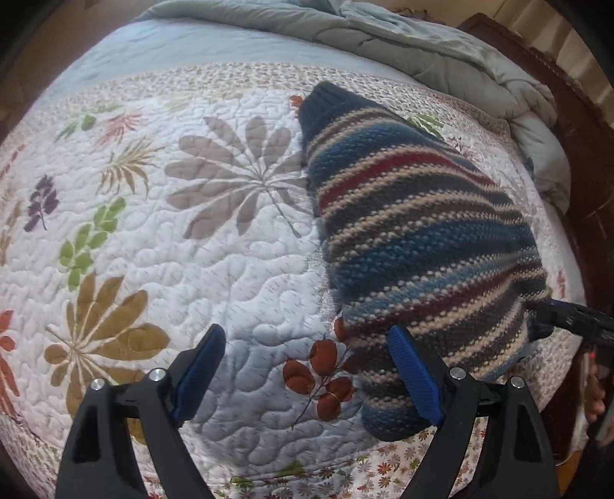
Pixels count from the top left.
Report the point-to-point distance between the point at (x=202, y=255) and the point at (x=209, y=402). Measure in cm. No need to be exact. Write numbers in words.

Eleven centimetres.

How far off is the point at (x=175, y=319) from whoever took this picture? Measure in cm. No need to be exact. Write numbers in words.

Fifteen centimetres.

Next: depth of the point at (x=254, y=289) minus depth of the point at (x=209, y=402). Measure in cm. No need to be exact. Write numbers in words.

Four centimetres.

